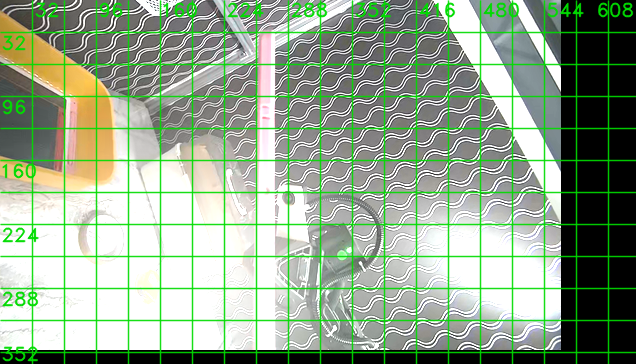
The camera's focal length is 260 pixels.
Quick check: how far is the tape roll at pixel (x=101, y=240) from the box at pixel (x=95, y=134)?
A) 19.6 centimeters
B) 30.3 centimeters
A

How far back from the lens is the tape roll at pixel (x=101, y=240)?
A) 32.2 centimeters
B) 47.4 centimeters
B

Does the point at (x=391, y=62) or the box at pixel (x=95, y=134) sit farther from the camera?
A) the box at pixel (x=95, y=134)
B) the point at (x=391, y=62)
B

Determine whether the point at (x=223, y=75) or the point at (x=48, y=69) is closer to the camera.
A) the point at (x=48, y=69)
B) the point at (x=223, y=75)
A

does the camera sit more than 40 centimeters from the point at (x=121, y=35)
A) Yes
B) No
A

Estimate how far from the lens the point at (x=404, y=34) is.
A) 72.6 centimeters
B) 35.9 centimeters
A

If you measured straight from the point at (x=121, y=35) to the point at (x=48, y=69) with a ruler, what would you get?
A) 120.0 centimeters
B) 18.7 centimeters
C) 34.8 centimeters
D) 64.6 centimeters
B

